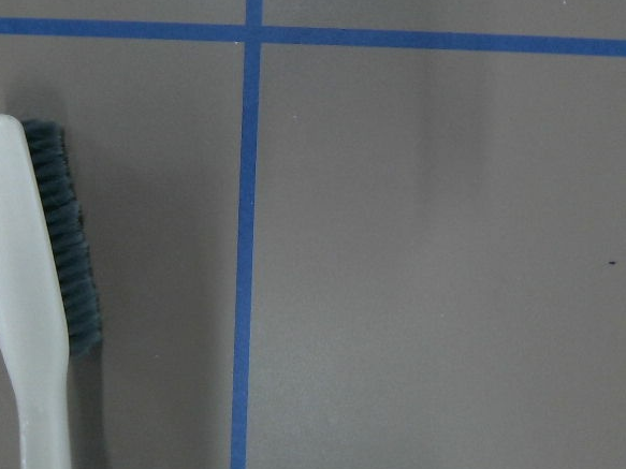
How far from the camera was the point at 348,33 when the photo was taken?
30.2 centimetres

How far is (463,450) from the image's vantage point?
32.6 centimetres

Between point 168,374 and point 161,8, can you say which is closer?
point 161,8

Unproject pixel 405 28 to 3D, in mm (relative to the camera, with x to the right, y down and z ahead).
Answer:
(56, -125, 302)

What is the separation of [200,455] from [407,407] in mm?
139

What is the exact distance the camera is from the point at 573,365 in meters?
0.321

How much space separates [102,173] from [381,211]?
177mm

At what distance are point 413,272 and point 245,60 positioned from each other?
16.8 cm

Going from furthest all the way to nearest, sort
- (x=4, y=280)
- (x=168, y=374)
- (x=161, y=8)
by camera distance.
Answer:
(x=168, y=374) > (x=161, y=8) > (x=4, y=280)

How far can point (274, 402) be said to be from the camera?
0.323 meters

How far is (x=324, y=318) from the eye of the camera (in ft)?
1.043

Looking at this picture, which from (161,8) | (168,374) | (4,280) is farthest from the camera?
(168,374)

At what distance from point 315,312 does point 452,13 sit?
20.2cm

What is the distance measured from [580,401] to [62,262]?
338 millimetres

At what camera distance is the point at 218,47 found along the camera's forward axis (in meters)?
0.302

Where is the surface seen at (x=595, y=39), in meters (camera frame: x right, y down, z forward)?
(0.171, -0.119, 0.303)

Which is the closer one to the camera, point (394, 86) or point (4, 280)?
point (4, 280)

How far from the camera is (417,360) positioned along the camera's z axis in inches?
12.62

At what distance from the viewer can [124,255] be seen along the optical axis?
31.4cm

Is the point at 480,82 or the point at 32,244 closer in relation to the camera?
the point at 32,244

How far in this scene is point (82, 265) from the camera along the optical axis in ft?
1.008

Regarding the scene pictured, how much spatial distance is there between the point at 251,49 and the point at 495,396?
26.8cm

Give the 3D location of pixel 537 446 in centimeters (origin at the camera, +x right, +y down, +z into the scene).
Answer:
(14.6, 13.9, 32.6)
